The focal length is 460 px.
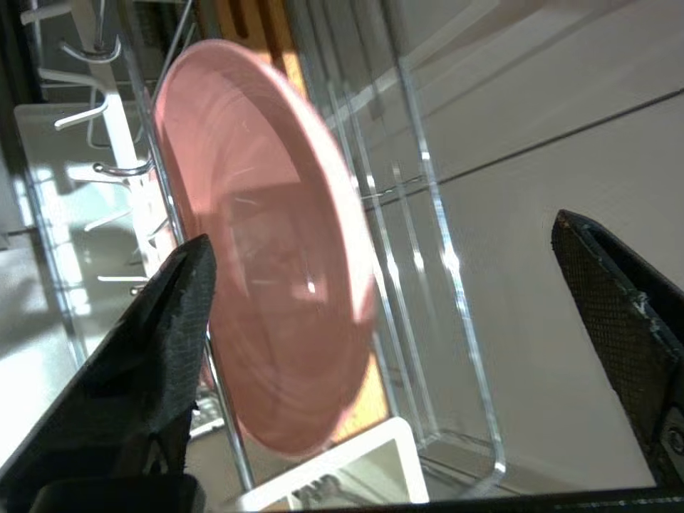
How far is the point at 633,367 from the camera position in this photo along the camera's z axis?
8.2 cm

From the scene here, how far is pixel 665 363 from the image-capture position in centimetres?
7.2

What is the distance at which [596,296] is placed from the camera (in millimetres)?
93

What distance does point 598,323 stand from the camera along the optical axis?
9.4cm

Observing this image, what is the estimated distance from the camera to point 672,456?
0.07 metres

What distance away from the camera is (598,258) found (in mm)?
92

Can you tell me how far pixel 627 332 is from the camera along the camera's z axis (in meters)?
0.08

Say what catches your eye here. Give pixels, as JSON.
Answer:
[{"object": "pink plate", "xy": [261, 250]}]
